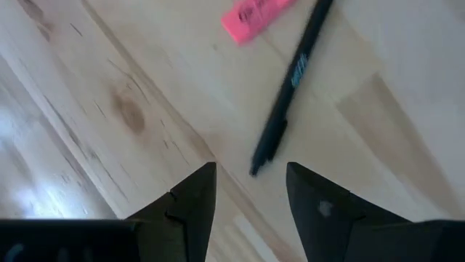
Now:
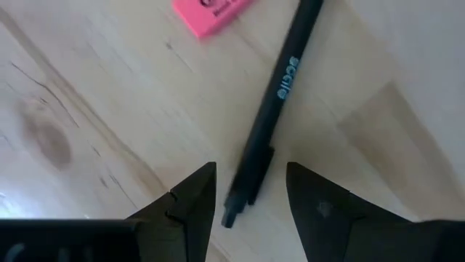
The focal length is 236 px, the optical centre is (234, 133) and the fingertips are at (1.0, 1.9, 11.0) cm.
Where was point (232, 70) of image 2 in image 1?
[260, 66]
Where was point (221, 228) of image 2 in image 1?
[248, 177]
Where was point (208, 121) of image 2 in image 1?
[241, 102]
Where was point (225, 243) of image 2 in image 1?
[251, 190]
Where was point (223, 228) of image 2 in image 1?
[249, 178]
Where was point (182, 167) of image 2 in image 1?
[222, 134]
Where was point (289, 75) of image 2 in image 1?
[299, 65]
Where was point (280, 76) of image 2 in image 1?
[293, 67]
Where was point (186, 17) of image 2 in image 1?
[229, 29]
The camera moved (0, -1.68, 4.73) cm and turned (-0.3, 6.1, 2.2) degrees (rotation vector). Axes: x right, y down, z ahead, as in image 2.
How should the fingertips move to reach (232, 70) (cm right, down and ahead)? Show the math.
In image 1: (260, 66)
Lens distortion: small
Without the rotation = (260, 66) rotated by (0.3, -6.1, -2.2) degrees = (232, 65)
Shift in y = 65 - 70 = -5 px, too small to triangulate
Depth ≈ 11.4 cm
Right of the camera = (x - centre x) × depth / focal length = (232 - 234) × 11.4 / 236 = -0.1 cm
Down from the camera = (y - centre y) × depth / focal length = (70 - 133) × 11.4 / 236 = -3.0 cm
From the fingertips = (right, down, depth) - fingertips = (-0.1, -3.0, 11.4) - (1.0, 1.9, 11.0) = (-1.1, -4.9, 0.4) cm
Between the fingers? no
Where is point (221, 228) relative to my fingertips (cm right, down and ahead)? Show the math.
In image 1: (248, 177)
Lens distortion: small
Without the rotation = (248, 177) rotated by (0.3, -6.1, -2.2) degrees = (225, 176)
Shift in y = 176 - 228 = -52 px
Pixels from centre = 176 - 133 = 43 px
Depth = (focal length × move down - pixels from centre × move ahead) / shift = (236 × (-1.68) - 43 × 4.73) / (-52) = (-396.48 - 203.39) / (-52) = -599.87 / (-52) = 11.5 cm
Right of the camera = (x - centre x) × depth / focal length = (221 - 234) × 11.5 / 236 = -0.6 cm
Down from the camera = (y - centre y) × depth / focal length = (228 - 133) × 11.5 / 236 = 4.6 cm
From the fingertips = (right, down, depth) - fingertips = (-0.6, 4.6, 11.5) - (1.0, 1.9, 11.0) = (-1.6, 2.7, 0.5) cm
Between the fingers? no
